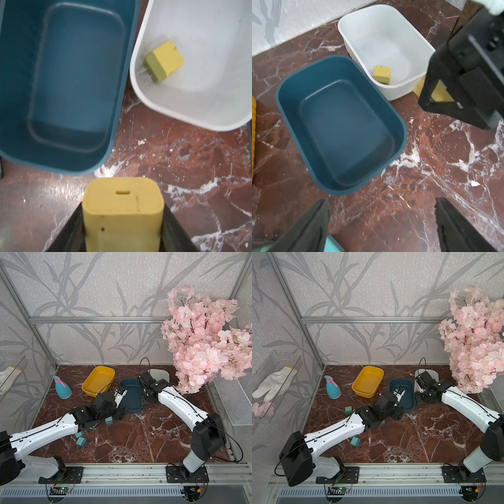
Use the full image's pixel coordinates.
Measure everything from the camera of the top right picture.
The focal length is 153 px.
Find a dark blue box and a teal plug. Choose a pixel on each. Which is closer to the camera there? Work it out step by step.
Dark blue box: pixel (283, 102), depth: about 28.3 cm
Teal plug: pixel (333, 249), depth: about 21.7 cm
Comparison: 21.7 < 28.3
Answer: teal plug
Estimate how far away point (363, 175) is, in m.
0.28
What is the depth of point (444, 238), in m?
0.08
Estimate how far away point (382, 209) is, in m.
0.26
